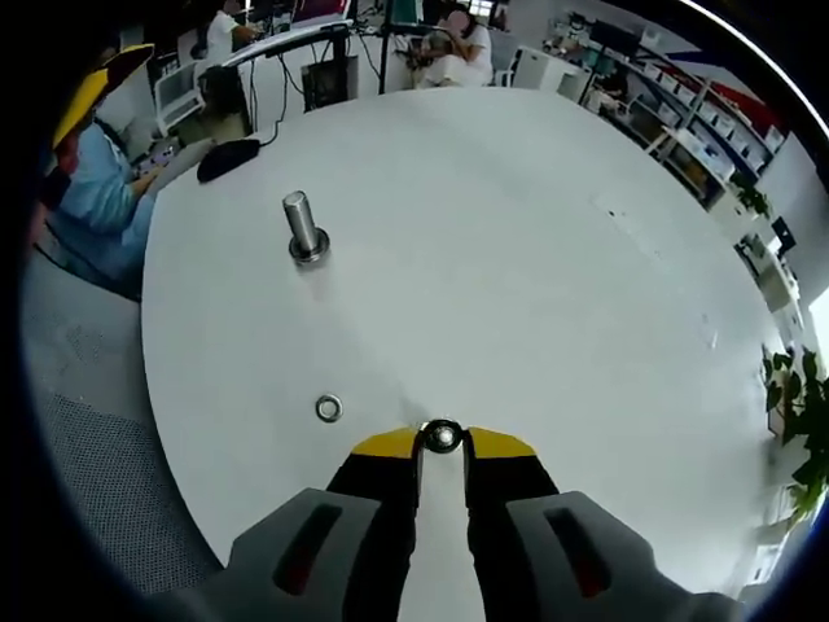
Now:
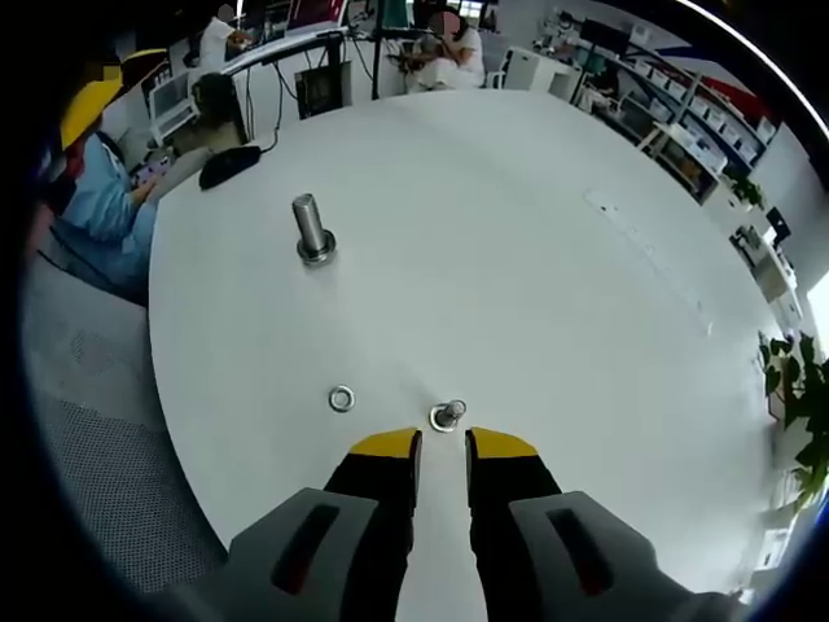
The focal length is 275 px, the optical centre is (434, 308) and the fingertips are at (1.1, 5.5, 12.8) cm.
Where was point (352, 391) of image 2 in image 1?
[340, 400]
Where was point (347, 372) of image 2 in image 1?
[336, 379]
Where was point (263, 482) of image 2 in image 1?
[251, 489]
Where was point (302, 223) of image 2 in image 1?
[293, 221]
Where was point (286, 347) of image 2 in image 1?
[275, 352]
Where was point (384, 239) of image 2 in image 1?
[379, 239]
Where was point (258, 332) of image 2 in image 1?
[248, 334]
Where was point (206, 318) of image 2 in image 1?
[197, 317]
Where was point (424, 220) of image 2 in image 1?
[423, 221]
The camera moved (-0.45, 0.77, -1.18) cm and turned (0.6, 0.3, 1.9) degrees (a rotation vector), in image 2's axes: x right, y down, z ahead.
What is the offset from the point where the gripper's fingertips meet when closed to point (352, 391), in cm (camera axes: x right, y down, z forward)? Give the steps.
In image 1: (340, 400)
Lens distortion: too large to triangulate
Depth by eye: about 18.2 cm
Right of the camera: about -5.8 cm
Down from the camera: about 5.8 cm
From the fingertips = (right, down, depth) - fingertips = (-5.8, 5.8, 18.2) - (1.1, 5.5, 12.8) = (-6.9, 0.3, 5.4) cm
If I closed now, would that point be between the fingertips? no
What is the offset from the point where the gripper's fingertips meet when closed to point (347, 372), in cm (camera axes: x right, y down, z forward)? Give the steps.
In image 1: (336, 379)
Lens distortion: too large to triangulate
Depth by eye: about 18.9 cm
Right of the camera: about -6.3 cm
Down from the camera: about 4.6 cm
From the fingertips = (right, down, depth) - fingertips = (-6.3, 4.6, 18.9) - (1.1, 5.5, 12.8) = (-7.4, -0.9, 6.1) cm
If I closed now, would that point be between the fingertips? no
